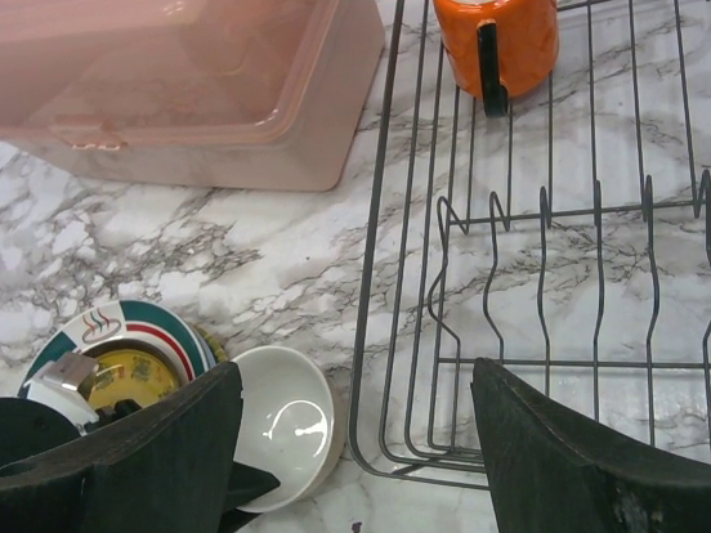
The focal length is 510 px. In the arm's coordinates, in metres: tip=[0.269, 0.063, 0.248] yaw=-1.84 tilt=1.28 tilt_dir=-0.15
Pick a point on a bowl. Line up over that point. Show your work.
Bowl: pixel (293, 424)
Going straight down, the gripper lands at: (495, 448)
Offset right in the picture ≈ -0.162 m
Offset up in the picture ≈ 0.027 m
Picture right, in the arm's axes = (cos(yaw), sin(yaw)) = (cos(-1.84), sin(-1.84)) = (-0.266, -0.964)
Picture up, in the arm's axes = (-sin(yaw), cos(yaw)) = (0.964, -0.266)
Move = offset right * picture right + offset up * picture up = -0.162 * (-0.266, -0.964) + 0.027 * (0.964, -0.266) = (0.069, 0.149) m
Goal = tip + move = (0.269, 0.063) + (0.069, 0.149) = (0.338, 0.212) m
Length of the move = sqrt(0.069^2 + 0.149^2) = 0.164 m
Lined up already (within 0.02 m)? 0.164 >= 0.02, so no
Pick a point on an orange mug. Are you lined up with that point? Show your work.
Orange mug: pixel (499, 34)
Going straight down, the gripper lands at: (495, 448)
Offset right in the picture ≈ 0.046 m
Offset up in the picture ≈ 0.264 m
Picture right, in the arm's axes = (cos(yaw), sin(yaw)) = (cos(-1.84), sin(-1.84)) = (-0.266, -0.964)
Picture up, in the arm's axes = (-sin(yaw), cos(yaw)) = (0.964, -0.266)
Move = offset right * picture right + offset up * picture up = 0.046 * (-0.266, -0.964) + 0.264 * (0.964, -0.266) = (0.242, -0.115) m
Goal = tip + move = (0.269, 0.063) + (0.242, -0.115) = (0.511, -0.052) m
Length of the move = sqrt(0.242^2 + (-0.115)^2) = 0.268 m
Lined up (within 0.02 m)? 0.268 >= 0.02, so no
